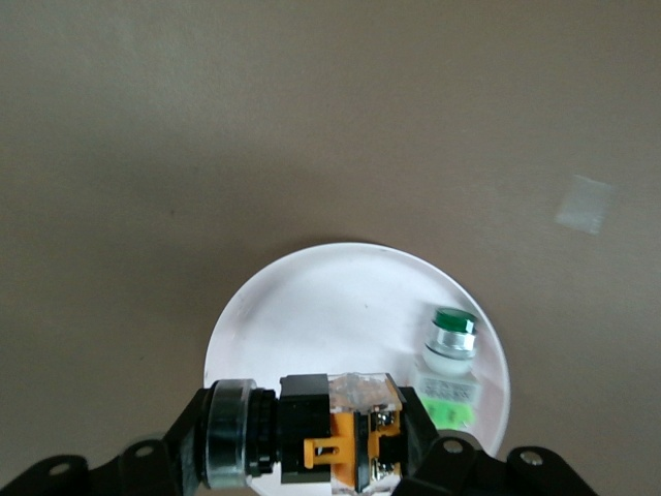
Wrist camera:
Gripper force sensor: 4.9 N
Has the green-topped component seen at <451, 362> got more than 460 millimeters of space between it and the camera? Answer yes or no. -> no
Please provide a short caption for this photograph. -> Gripper holding a component over a plate
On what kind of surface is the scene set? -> A plain brownish-beige surface
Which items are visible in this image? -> Plate, two push-button switch components, gripper jaws, piece of clear tape
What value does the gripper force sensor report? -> 4.9 N
